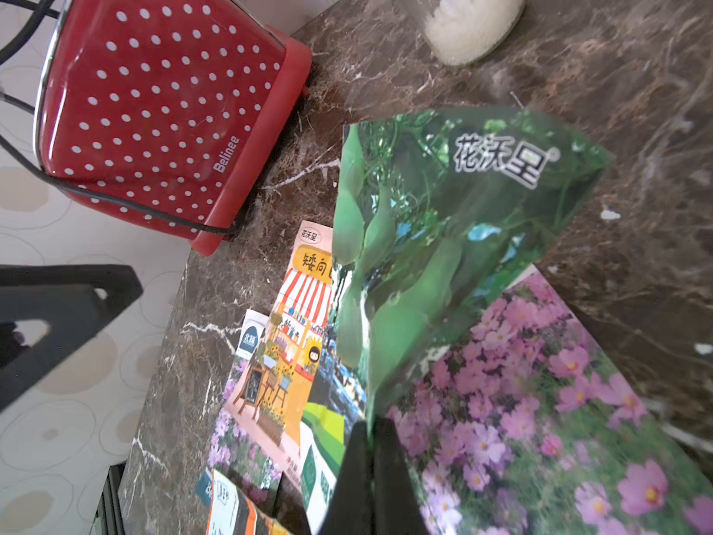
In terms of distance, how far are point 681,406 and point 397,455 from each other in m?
0.108

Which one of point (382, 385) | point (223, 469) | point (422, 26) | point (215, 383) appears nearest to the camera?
point (382, 385)

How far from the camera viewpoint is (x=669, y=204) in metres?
0.113

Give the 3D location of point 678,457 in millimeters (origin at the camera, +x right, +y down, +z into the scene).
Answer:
(112, 62, 98)

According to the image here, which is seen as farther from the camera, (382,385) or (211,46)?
(211,46)

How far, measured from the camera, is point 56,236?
1.573 ft

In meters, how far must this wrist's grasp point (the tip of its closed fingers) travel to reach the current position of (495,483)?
0.080

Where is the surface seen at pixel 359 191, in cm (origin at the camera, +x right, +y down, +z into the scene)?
(0.2, -3.1, 13.1)

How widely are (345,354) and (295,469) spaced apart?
15.3cm

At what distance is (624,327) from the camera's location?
11.5 centimetres

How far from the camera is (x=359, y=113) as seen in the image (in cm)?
27.6

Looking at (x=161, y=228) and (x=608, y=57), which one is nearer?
(x=608, y=57)

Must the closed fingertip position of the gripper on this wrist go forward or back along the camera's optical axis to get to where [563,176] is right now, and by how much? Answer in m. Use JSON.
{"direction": "back", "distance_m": 0.021}

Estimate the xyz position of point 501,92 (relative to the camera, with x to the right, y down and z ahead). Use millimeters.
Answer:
(89, -100, 178)

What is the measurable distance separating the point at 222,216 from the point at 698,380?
0.415m

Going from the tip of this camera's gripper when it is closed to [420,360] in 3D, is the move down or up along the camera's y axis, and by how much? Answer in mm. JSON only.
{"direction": "up", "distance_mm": 25}

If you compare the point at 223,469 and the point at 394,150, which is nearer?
the point at 394,150

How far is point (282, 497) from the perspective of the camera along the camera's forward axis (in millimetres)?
233

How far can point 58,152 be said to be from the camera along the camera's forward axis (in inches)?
11.49

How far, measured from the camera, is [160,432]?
1.435 feet

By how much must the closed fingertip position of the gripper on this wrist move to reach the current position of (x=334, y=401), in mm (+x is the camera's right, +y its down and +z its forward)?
(-15, 4, 34)

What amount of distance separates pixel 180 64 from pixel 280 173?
0.416 ft

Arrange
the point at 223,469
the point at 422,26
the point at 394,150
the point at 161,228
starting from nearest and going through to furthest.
the point at 394,150
the point at 422,26
the point at 223,469
the point at 161,228

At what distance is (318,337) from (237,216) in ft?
0.832

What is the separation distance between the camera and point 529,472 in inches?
4.98

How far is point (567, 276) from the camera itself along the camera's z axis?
0.436ft

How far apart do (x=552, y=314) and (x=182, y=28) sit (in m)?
0.359
